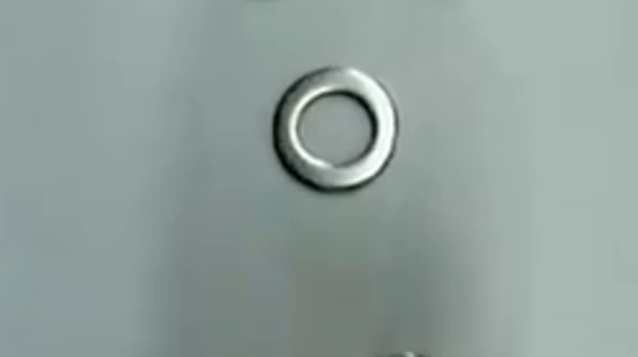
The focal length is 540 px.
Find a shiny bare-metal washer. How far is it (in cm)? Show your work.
Pixel: (335, 82)
Edges: (274, 128), (396, 128)
Size in pixels = 396 - 274 = 122 px
Actual size ≈ 3.5 cm
Distance = focal length × actual size / size in pixels = 540 × 3.5 / 122 = 15.5 cm
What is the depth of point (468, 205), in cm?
15.4
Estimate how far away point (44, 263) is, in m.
0.144
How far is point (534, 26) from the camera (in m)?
0.164
